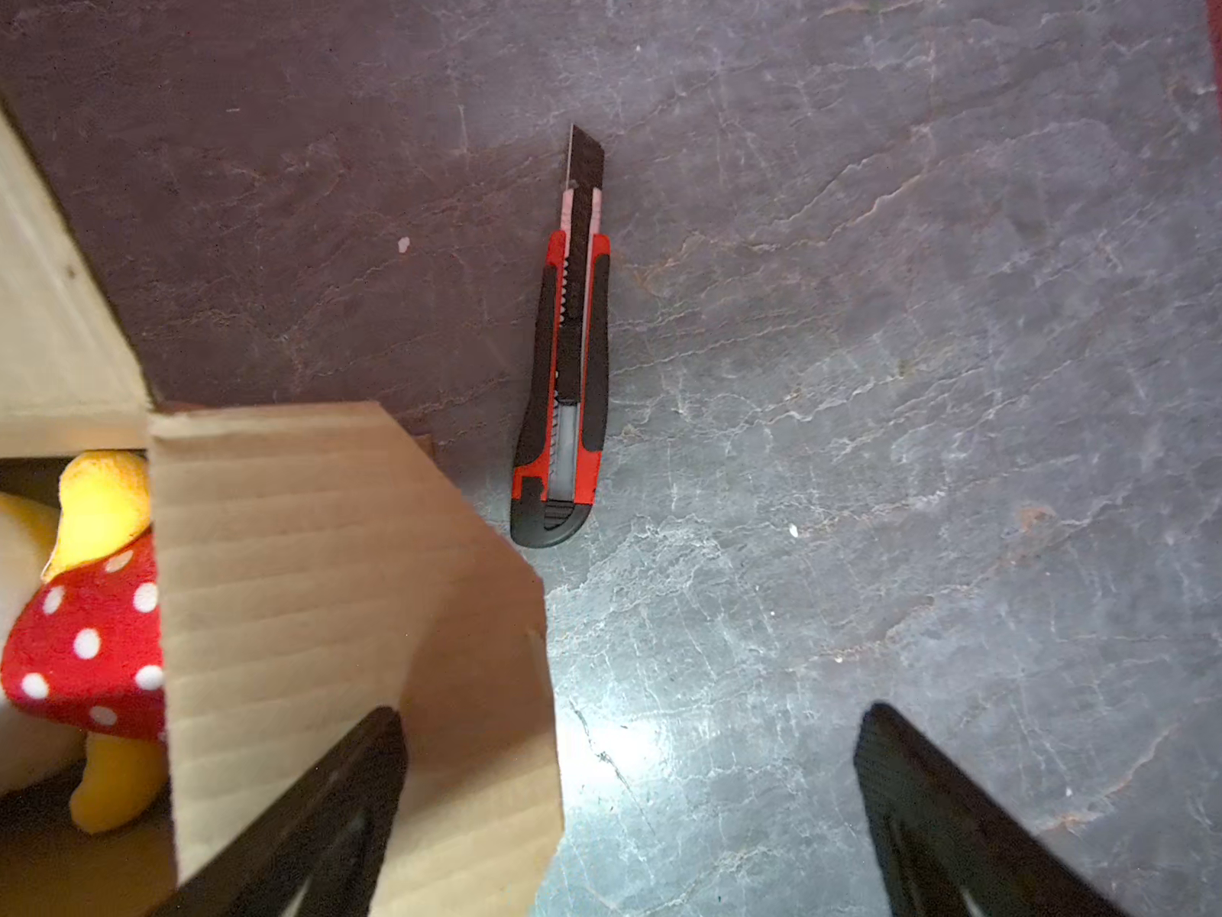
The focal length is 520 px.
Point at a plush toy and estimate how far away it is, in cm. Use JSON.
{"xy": [79, 660], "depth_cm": 16.0}
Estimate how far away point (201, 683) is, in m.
0.085
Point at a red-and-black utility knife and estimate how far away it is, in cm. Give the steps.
Pixel: (564, 431)
Endpoints: (545, 547), (603, 151)
Size in pixels = √((603 − 545)² + (547 − 151)²) = 400 px
Physical size ≈ 18.1 cm
Depth = focal length × physical size / size in pixels = 520 × 18.1 / 400 = 23.5 cm
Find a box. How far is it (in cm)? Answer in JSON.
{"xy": [344, 590], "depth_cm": 9.9}
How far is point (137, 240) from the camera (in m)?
0.240
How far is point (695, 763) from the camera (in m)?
0.254
